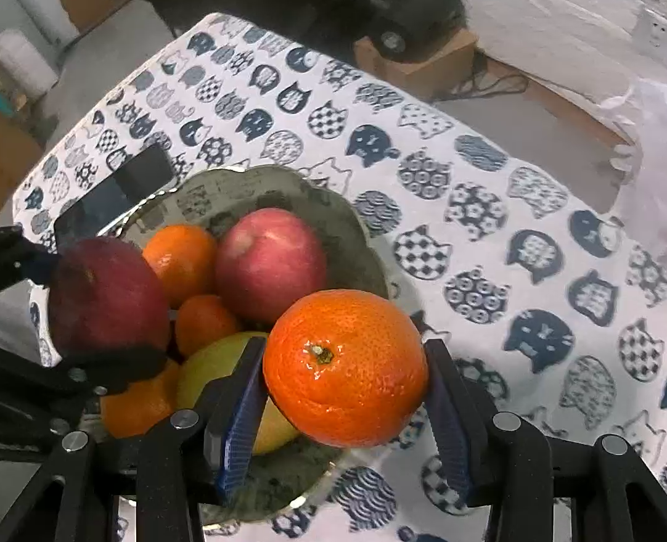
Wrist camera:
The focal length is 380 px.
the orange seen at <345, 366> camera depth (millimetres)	89
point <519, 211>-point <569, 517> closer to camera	point <569, 517>
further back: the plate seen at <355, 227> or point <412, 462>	plate seen at <355, 227>
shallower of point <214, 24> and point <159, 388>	point <159, 388>
